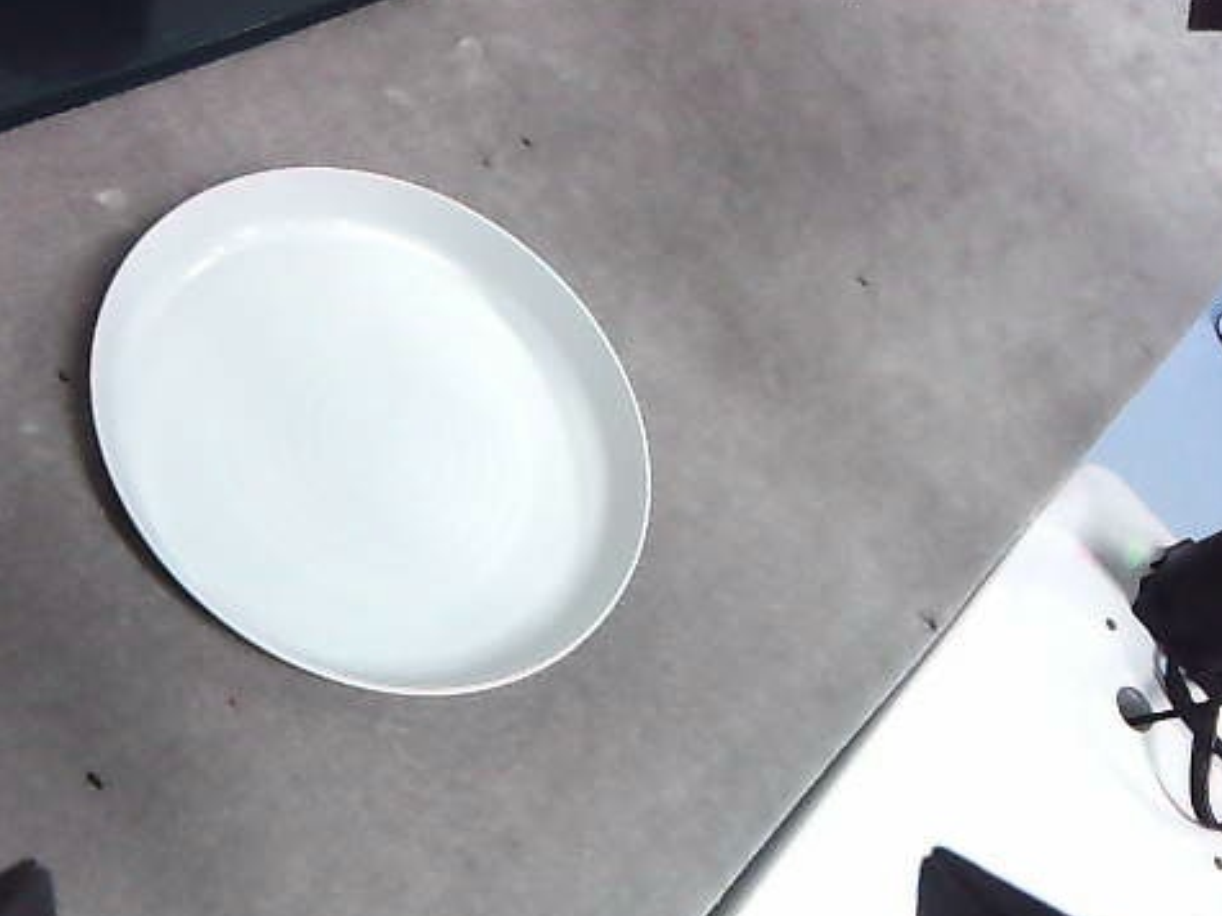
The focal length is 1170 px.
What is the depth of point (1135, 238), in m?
0.635
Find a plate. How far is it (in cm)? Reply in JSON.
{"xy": [371, 423], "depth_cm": 38.7}
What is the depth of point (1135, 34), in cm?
72.1
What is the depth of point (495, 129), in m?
0.464
